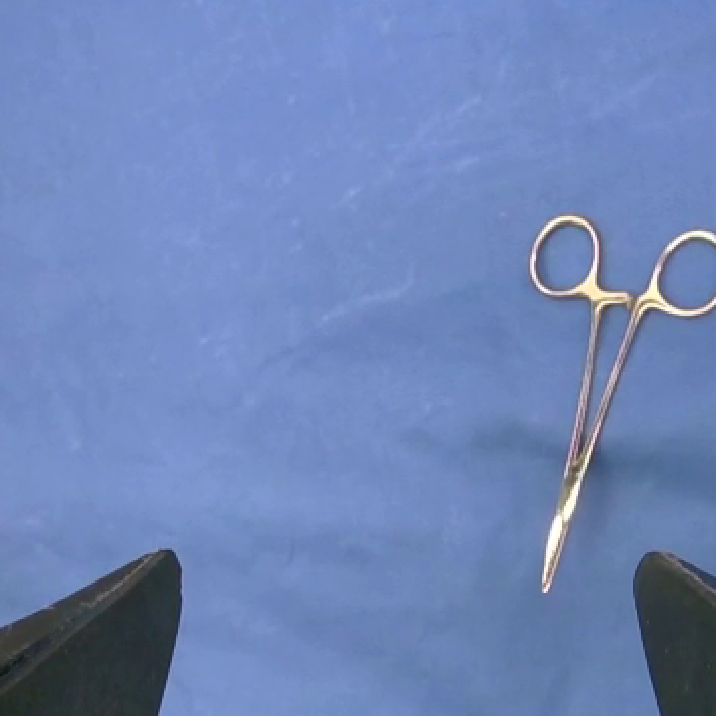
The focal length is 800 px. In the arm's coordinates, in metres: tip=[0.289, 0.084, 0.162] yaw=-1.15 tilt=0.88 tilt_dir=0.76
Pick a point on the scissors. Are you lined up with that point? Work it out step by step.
Scissors: at (652, 300)
Spot straight below the gripper: (559, 503)
Error right in the picture ≈ 0.031 m
Error up in the picture ≈ 0.068 m
Picture right, in the arm's axes = (cos(yaw), sin(yaw)) = (cos(-1.15), sin(-1.15)) = (0.408, -0.913)
Picture up, in the arm's axes = (-sin(yaw), cos(yaw)) = (0.913, 0.408)
Move = error right · picture right + error up · picture up = 0.031 · (0.408, -0.913) + 0.068 · (0.913, 0.408) = (0.075, -0.001) m
Target = tip + move = (0.289, 0.084) + (0.075, -0.001) = (0.364, 0.083) m
Distance to move = √(0.075² + (-0.001)²) = 0.075 m
Lined up (within 0.02 m)? 0.075 ≥ 0.02, so no
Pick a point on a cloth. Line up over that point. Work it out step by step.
Cloth: at (136, 265)
Spot straight below the gripper: (559, 503)
Error right in the picture ≈ -0.180 m
Error up in the picture ≈ 0.095 m
Picture right, in the arm's axes = (cos(yaw), sin(yaw)) = (cos(-1.15), sin(-1.15)) = (0.408, -0.913)
Picture up, in the arm's axes = (-sin(yaw), cos(yaw)) = (0.913, 0.408)
Move = error right · picture right + error up · picture up = -0.180 · (0.408, -0.913) + 0.095 · (0.913, 0.408) = (0.013, 0.203) m
Target = tip + move = (0.289, 0.084) + (0.013, 0.203) = (0.302, 0.287) m
Distance to move = √(0.013² + 0.203²) = 0.203 m
Lined up to begin with (within 0.02 m)? 0.203 ≥ 0.02, so no
